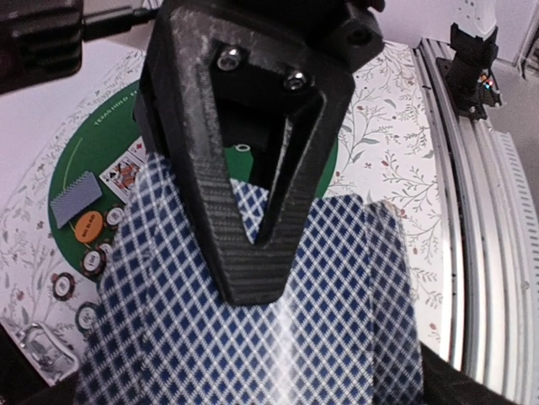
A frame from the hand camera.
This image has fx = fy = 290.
Please say whether the orange round BIG BLIND button lies to the right of the robot's hand. (yes/no)

no

The orange round BIG BLIND button — how far ahead of the fingertips along the approach axis? Use a full sentence.

Ignoring sideways offset, the orange round BIG BLIND button is ahead of the fingertips along the gripper's axis by 22.7 cm.

